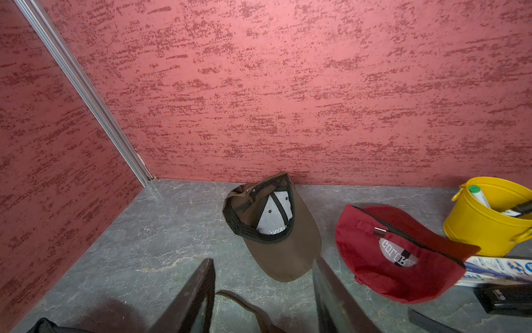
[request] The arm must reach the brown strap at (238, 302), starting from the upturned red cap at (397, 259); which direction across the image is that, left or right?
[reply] left
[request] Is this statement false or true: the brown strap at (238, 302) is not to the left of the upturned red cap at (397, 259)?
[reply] false
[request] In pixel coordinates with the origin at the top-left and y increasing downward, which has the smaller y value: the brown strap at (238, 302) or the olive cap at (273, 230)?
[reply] the olive cap
